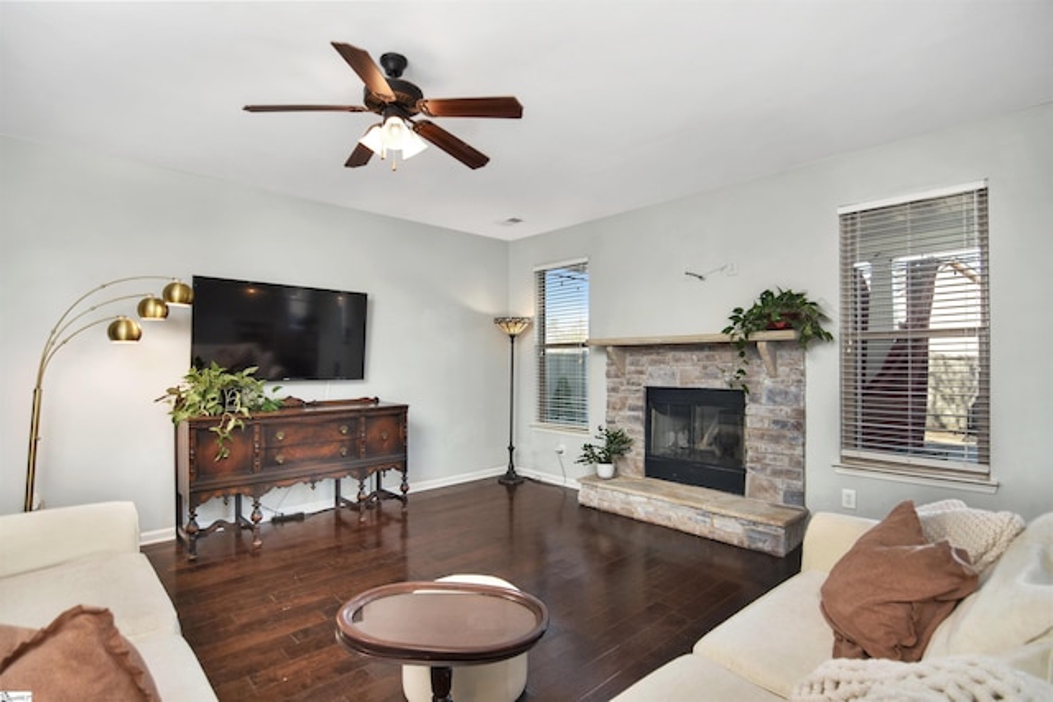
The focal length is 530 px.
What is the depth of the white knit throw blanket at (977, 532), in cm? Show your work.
Edge pixels: (918, 505), (998, 558)
Real size ≈ 30.7 cm
Size in pixels = √((998 − 918)² + (558 − 505)²) = 96 px
Distance = focal length × real size / size in pixels = 530 × 30.7 / 96 = 169.5 cm
